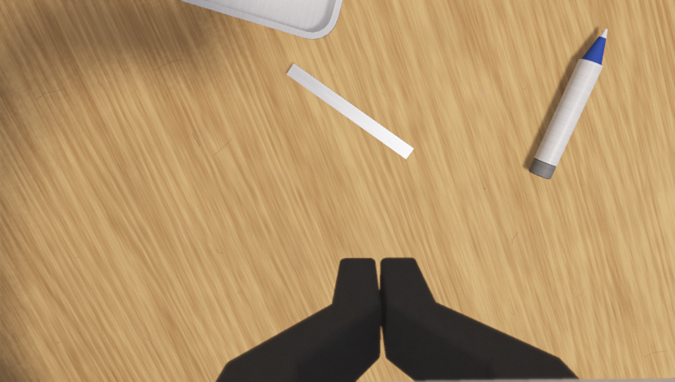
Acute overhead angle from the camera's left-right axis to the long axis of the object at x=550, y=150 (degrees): 70
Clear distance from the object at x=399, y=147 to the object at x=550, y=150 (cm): 9.4
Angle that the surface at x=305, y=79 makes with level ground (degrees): 1
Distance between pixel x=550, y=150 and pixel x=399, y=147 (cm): 11.7
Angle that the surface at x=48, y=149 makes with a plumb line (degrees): 90
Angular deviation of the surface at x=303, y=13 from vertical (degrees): 90
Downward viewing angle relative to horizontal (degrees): 76
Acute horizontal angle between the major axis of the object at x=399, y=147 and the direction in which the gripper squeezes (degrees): 36
